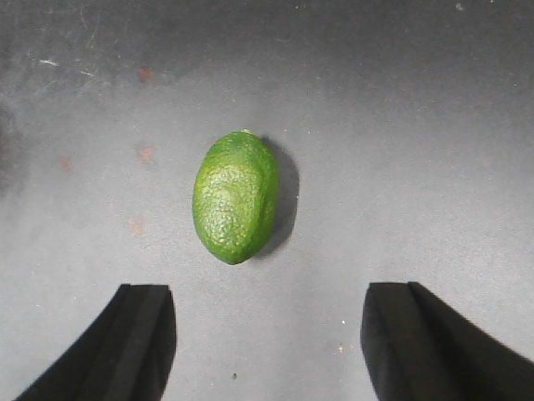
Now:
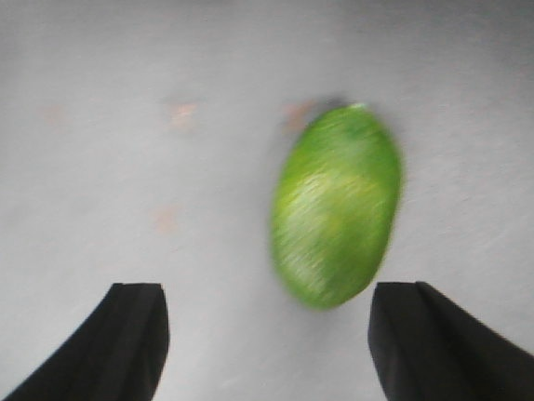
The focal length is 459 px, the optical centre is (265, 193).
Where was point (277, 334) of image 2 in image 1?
[214, 305]
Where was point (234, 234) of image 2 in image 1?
[182, 231]
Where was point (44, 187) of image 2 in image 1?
[56, 209]
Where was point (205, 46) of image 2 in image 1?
[161, 110]
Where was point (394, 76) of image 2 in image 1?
[277, 118]
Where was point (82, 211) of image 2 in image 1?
[80, 224]
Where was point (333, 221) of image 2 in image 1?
[228, 195]
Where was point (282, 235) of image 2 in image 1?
[197, 206]
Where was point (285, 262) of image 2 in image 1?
[199, 223]
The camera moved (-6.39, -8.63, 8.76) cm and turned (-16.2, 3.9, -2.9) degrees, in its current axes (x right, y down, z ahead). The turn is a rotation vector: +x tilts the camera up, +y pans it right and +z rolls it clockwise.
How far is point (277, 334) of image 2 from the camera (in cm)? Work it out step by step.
Match in image 1: (214, 305)
Lens distortion: small
Without the rotation = (214, 305) rotated by (16.2, -3.9, 2.9) degrees = (181, 170)
Disparity in y = 170 − 334 = -164 px
Pixels from centre = 170 − 193 = -23 px
Depth = (focal length × move down − pixels from centre × move ahead) ÷ disparity = (459 × (-8.63) − (-23) × 8.76) ÷ (-164) = (-3961.17 − (-201.48)) ÷ (-164) = -3759.69 ÷ (-164) = 22.9 cm
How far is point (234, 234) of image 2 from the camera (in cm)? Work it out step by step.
Match in image 1: (182, 231)
Lens distortion: small
Without the rotation = (182, 231) rotated by (16.2, -3.9, 2.9) degrees = (149, 94)
Disparity in y = 94 − 234 = -140 px
Pixels from centre = 94 − 193 = -99 px
Depth = (focal length × move down − pixels from centre × move ahead) ÷ disparity = (459 × (-8.63) − (-99) × 8.76) ÷ (-140) = (-3961.17 − (-867.24)) ÷ (-140) = -3093.93 ÷ (-140) = 22.1 cm
